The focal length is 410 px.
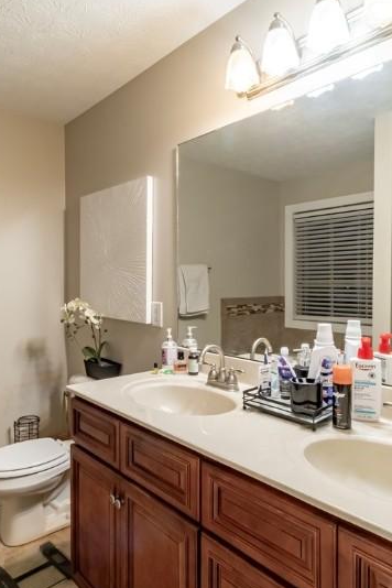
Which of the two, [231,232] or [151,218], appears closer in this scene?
[231,232]

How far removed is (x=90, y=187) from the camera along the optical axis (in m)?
2.66

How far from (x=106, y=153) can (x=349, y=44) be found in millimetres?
1530

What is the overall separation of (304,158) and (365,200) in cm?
30

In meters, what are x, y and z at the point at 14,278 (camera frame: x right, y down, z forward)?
(-1.17, -0.09, 2.70)

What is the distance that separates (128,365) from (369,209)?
60.2 inches

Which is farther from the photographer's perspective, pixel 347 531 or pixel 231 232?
pixel 231 232

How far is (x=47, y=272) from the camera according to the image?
2845mm

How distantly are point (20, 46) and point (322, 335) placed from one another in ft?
6.23

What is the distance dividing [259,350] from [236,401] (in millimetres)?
289

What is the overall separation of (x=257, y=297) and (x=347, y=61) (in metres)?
0.82

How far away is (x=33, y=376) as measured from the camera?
2.76m

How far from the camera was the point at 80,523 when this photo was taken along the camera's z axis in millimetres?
1480

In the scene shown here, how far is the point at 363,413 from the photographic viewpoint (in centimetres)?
111

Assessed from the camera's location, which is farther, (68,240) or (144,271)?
(68,240)

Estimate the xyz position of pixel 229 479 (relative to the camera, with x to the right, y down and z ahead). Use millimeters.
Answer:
(77, 427, 900)

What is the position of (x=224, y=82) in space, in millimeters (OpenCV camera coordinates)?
(117, -862, 1794)

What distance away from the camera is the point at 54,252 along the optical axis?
2879 millimetres

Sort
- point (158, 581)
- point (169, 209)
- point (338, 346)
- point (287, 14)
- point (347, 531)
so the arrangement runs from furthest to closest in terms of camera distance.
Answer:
1. point (169, 209)
2. point (287, 14)
3. point (338, 346)
4. point (158, 581)
5. point (347, 531)

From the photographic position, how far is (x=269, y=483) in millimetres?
809

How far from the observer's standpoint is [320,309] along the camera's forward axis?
4.59ft

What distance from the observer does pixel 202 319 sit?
1862mm

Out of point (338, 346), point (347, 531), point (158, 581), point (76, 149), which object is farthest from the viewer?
point (76, 149)
